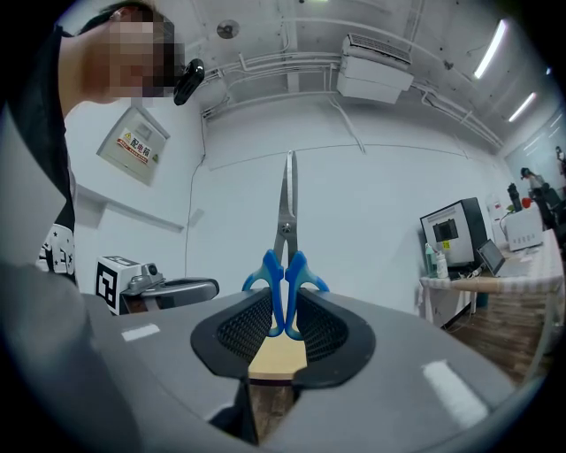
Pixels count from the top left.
(1) Which of the surface at 334,114 or the surface at 357,275 is the shorter distance from the camera?
Solution: the surface at 357,275
(2) Checking: how far is the surface at 317,122 from my camera right now?
Solution: 52.6in
(3) I need to know which is nearer the camera, the surface at 332,153 or the surface at 389,200.
Solution: the surface at 389,200
(4) Find the depth of the surface at 268,243.
Solution: 40.9in
(5) The surface at 268,243 from the surface at 332,153, distance?
Solution: 42.0in
